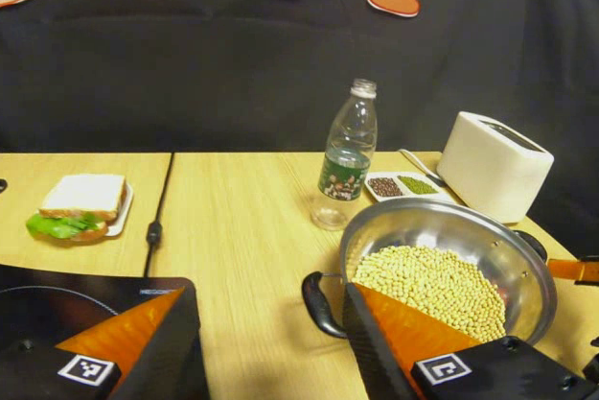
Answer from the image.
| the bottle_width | 2.3 inches |
